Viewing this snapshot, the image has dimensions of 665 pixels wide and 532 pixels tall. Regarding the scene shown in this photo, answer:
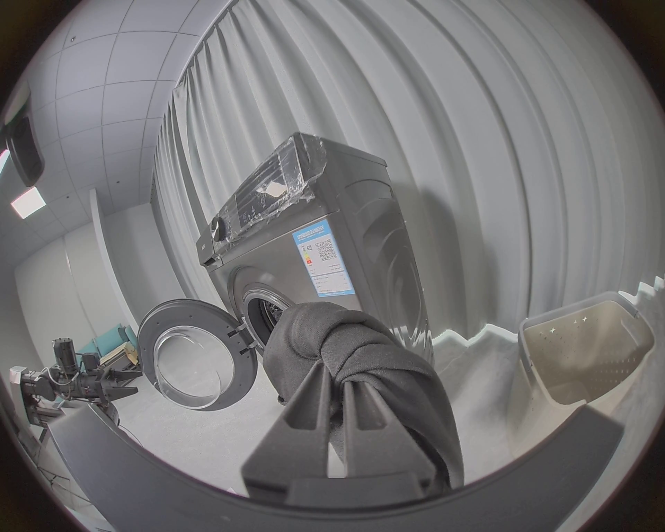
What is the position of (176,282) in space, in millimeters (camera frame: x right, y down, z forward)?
(-3370, 369, 3107)

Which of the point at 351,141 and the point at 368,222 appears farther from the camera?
the point at 351,141

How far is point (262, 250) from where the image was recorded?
0.325 meters

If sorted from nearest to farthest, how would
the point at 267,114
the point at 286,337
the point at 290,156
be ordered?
the point at 286,337 → the point at 290,156 → the point at 267,114

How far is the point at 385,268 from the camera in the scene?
1.092 ft

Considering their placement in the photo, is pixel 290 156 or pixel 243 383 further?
pixel 243 383

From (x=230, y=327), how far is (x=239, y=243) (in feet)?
1.104

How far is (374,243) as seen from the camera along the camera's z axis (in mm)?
314

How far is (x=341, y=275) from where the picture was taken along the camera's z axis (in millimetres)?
249

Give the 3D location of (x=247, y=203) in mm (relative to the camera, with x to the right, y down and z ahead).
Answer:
(-155, -112, 297)

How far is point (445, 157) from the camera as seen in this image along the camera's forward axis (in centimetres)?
50.5

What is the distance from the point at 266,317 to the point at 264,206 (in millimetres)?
446

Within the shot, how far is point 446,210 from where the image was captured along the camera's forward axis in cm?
57.0

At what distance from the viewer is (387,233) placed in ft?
1.250

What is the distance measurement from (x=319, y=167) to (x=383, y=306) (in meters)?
0.238

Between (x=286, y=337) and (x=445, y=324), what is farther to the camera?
(x=445, y=324)

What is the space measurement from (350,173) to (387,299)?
235 mm

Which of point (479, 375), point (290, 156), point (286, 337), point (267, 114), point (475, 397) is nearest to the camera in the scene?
point (286, 337)

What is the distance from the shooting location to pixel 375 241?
318 millimetres

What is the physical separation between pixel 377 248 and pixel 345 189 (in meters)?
0.117

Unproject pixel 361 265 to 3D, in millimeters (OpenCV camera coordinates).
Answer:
(41, 1, 258)

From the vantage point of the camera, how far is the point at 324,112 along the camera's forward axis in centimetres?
65.8

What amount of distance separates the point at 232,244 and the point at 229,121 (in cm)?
115.1
